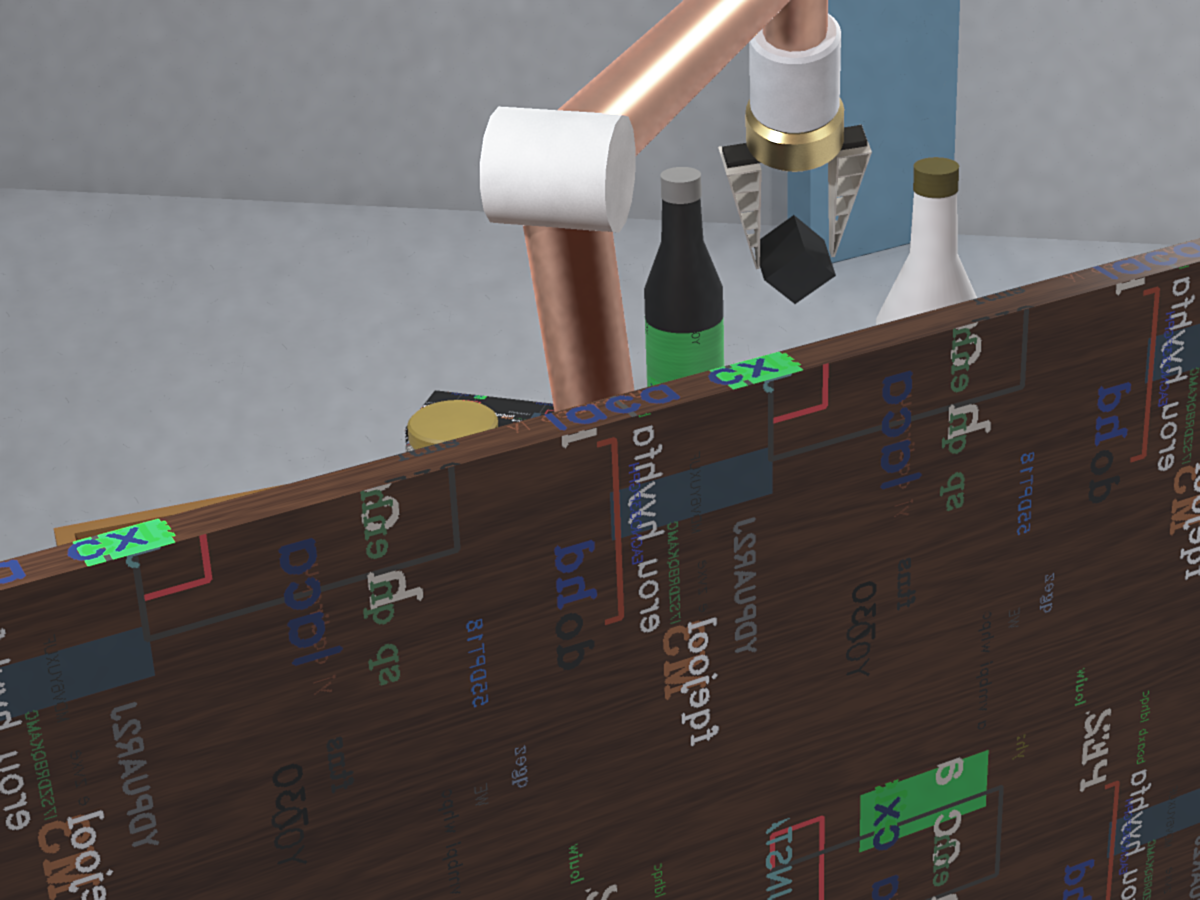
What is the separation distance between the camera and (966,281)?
1.63 metres

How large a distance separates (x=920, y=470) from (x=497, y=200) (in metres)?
0.25

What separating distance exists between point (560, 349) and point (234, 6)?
10.163 feet

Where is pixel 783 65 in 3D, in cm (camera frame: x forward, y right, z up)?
(163.6, 12.4, 26.1)

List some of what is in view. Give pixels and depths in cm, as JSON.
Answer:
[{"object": "block", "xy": [795, 260], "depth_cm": 179.0}]

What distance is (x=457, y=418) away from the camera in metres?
1.72

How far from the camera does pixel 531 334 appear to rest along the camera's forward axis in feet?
12.60

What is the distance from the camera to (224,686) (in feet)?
3.08

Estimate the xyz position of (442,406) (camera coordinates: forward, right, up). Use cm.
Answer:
(173.4, -11.3, 3.1)

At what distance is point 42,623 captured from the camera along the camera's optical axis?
889mm

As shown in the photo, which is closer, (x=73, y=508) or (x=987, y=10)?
(x=73, y=508)

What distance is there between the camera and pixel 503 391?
3.67m

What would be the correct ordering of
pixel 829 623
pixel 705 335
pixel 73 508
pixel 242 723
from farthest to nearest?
pixel 73 508 → pixel 705 335 → pixel 829 623 → pixel 242 723

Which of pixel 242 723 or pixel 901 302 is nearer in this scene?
pixel 242 723

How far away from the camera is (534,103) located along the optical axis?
4160 mm

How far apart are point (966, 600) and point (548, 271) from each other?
26.7 cm

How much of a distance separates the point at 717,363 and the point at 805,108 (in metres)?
0.25

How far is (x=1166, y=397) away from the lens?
43.63 inches
